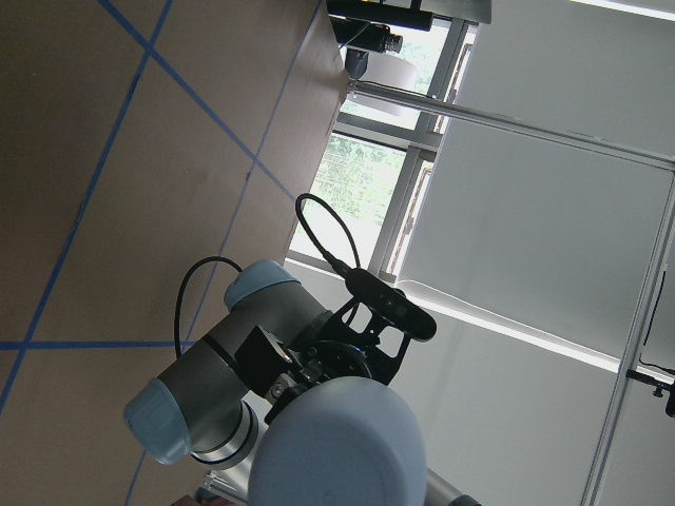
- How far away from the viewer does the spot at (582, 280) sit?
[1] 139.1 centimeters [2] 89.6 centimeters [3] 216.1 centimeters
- [3] 216.1 centimeters
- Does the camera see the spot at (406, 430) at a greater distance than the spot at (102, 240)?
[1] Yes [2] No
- [2] No
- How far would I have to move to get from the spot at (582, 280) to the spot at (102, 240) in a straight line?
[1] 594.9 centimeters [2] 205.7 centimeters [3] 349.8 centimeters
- [2] 205.7 centimeters
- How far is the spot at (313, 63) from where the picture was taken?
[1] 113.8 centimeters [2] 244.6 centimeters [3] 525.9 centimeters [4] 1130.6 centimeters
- [1] 113.8 centimeters
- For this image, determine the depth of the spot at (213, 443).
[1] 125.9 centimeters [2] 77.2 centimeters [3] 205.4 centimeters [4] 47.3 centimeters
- [4] 47.3 centimeters
